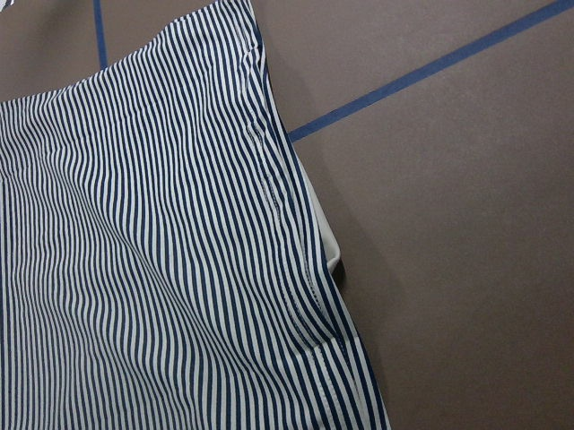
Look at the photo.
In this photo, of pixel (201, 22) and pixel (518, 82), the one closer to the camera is pixel (518, 82).
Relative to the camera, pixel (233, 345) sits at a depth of 10.8 inches.
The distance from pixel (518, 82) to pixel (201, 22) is 11.0 inches.
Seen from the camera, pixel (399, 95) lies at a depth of 11.9 inches.
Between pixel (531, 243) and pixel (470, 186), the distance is 1.9 inches.
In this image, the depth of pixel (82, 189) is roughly 15.3 inches.
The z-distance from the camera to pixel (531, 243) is 9.5 inches.
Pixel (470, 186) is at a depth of 10.4 inches.
